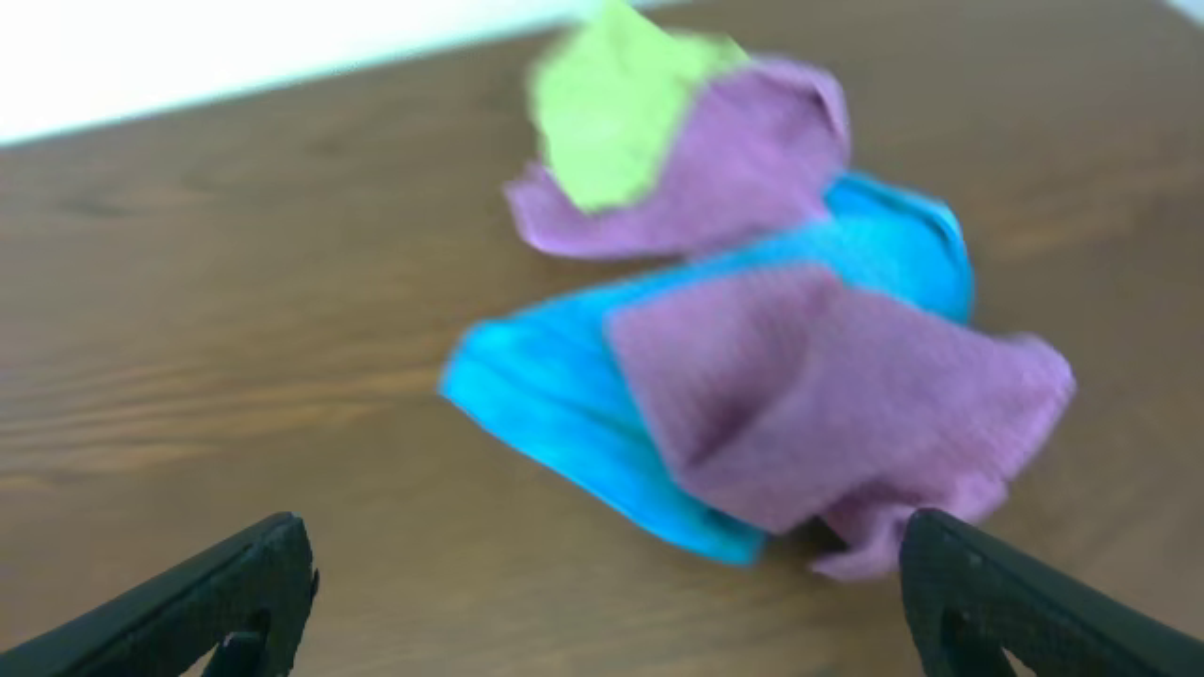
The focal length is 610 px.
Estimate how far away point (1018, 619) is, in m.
0.069
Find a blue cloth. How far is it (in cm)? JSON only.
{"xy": [533, 378], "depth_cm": 34.7}
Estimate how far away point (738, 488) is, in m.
0.250
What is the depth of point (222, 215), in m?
0.449
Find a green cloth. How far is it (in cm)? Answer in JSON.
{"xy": [625, 72], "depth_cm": 42.0}
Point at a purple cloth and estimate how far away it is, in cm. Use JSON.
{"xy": [838, 410], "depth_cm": 24.2}
